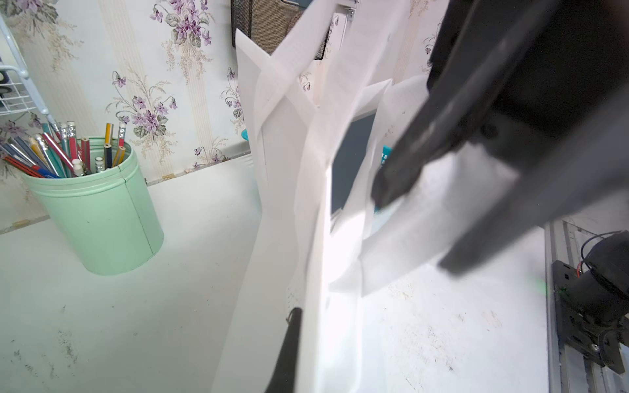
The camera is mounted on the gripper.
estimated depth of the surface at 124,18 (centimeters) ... 38.5
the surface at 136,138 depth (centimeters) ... 46.9
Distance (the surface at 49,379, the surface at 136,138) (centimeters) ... 38.9
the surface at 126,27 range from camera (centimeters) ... 39.1
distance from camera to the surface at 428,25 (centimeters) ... 65.8
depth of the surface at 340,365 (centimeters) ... 6.5
